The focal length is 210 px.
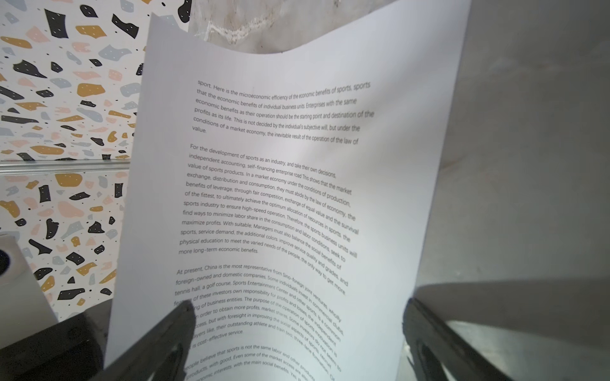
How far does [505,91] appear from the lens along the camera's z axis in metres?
0.065

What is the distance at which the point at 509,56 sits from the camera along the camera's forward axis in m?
0.064

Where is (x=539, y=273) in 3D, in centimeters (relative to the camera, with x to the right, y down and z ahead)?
(7.0, 2.4, 6.3)

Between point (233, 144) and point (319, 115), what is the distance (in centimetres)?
8.1

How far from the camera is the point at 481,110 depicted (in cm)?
7.0

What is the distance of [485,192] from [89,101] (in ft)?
2.589

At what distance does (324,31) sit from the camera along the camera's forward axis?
0.405ft

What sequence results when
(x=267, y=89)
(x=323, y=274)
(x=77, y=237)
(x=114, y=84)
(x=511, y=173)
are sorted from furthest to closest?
(x=77, y=237) → (x=114, y=84) → (x=267, y=89) → (x=323, y=274) → (x=511, y=173)

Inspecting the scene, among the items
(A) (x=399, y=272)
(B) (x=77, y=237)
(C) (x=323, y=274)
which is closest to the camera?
(A) (x=399, y=272)

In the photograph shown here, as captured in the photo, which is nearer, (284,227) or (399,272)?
(399,272)

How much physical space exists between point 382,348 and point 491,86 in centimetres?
11.5

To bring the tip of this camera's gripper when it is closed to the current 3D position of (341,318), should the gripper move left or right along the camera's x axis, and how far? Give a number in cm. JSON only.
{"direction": "right", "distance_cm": 2.5}

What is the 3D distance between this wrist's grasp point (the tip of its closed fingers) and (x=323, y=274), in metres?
0.048

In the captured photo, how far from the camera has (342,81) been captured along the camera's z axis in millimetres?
116

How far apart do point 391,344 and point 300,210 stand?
3.45 inches

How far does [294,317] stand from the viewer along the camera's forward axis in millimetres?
168

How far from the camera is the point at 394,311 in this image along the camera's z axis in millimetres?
100

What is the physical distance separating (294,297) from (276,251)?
35mm

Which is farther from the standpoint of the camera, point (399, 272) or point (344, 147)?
point (344, 147)

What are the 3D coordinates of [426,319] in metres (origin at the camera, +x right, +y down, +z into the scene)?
(0.047, 0.045, 0.079)

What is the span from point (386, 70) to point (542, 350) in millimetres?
105

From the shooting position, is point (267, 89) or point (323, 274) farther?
point (267, 89)

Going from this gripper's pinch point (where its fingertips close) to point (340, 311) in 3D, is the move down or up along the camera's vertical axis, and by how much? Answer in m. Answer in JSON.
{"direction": "down", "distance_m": 0.019}

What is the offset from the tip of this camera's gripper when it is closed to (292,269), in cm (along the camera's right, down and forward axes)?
(-0.6, 0.9, 7.3)

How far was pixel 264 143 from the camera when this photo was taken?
0.172m

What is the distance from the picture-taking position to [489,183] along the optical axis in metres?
0.070

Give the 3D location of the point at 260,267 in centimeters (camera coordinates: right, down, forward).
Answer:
(-3.4, 6.3, 18.2)
